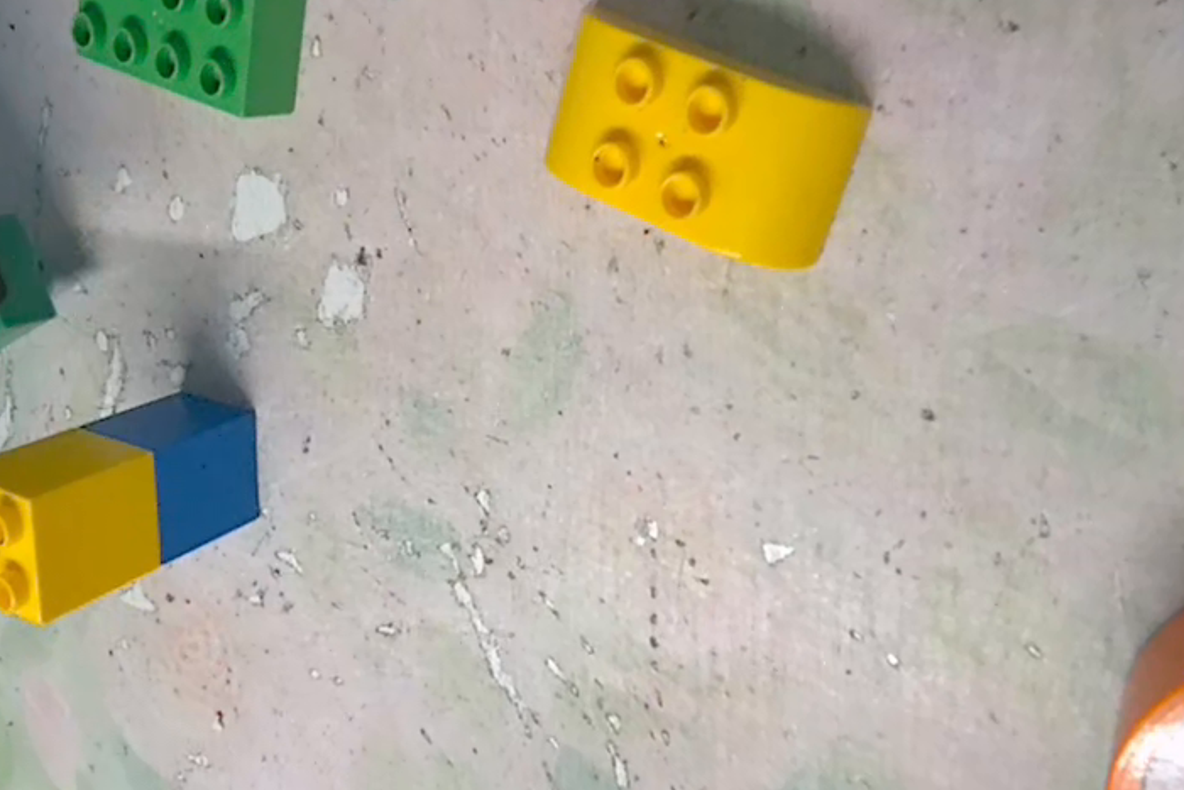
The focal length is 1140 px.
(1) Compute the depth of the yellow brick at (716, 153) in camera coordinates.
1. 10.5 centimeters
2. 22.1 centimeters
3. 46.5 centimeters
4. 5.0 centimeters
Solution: 2
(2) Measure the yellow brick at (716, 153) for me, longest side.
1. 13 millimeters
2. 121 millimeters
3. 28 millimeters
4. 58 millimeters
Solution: 4
